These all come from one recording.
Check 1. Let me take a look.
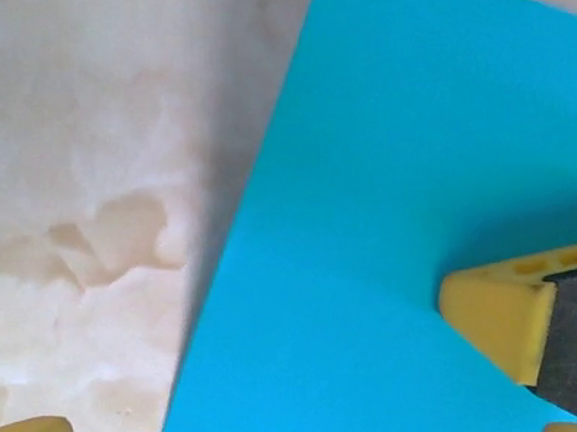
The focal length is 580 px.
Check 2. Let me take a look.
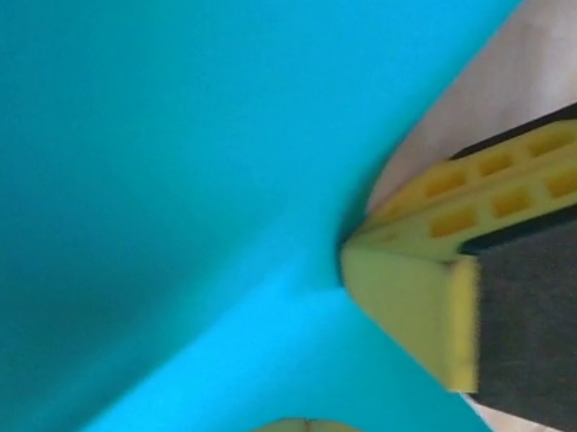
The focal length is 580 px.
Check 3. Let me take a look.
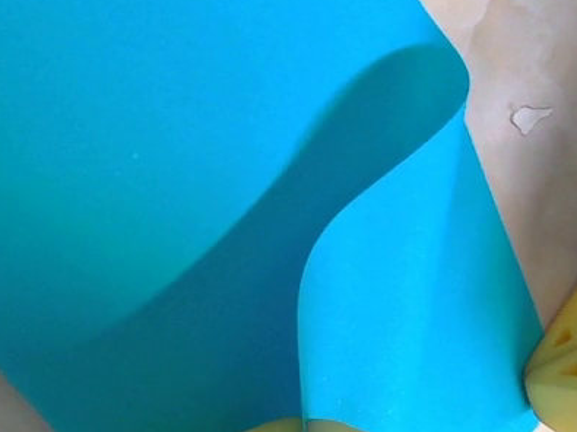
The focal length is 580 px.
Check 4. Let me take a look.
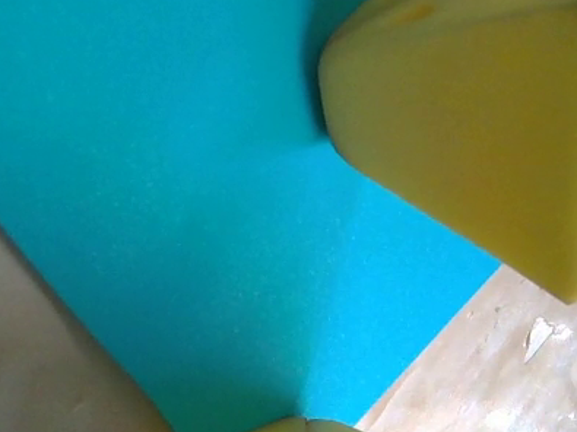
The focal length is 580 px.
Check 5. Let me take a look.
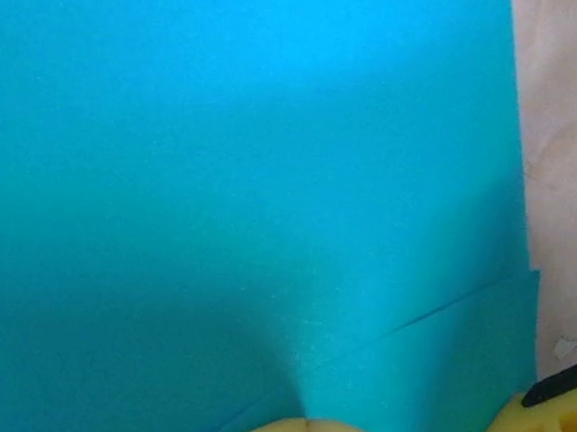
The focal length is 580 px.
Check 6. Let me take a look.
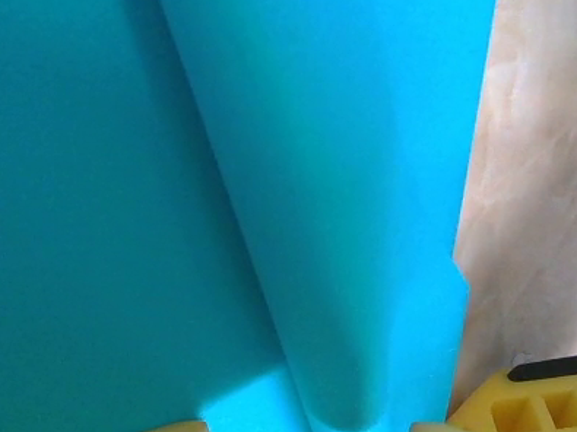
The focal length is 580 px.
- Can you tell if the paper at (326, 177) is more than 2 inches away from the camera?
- yes
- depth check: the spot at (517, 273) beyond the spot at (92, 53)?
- yes
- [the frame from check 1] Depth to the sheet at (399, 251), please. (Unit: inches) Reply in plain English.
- From the look of it, the sheet at (399, 251) is 7.2 inches from the camera.
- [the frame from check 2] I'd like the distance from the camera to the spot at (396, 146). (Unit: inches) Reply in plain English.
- From the look of it, the spot at (396, 146) is 5.7 inches from the camera.
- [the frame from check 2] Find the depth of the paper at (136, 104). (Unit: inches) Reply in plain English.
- From the look of it, the paper at (136, 104) is 3.8 inches from the camera.
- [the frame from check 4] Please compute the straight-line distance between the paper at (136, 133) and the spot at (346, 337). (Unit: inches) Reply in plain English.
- A straight line from the paper at (136, 133) to the spot at (346, 337) would be 2.0 inches long.
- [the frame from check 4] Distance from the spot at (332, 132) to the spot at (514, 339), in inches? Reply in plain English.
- The spot at (332, 132) lies at a distance from the spot at (514, 339) of about 3.9 inches.
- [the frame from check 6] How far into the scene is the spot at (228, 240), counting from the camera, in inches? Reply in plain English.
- The camera depth at the spot at (228, 240) is 3.4 inches.
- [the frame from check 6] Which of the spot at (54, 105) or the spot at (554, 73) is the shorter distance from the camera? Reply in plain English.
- Checking the spot at (54, 105) against the spot at (554, 73), the one with less depth is the spot at (54, 105).
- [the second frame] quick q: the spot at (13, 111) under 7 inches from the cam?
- yes
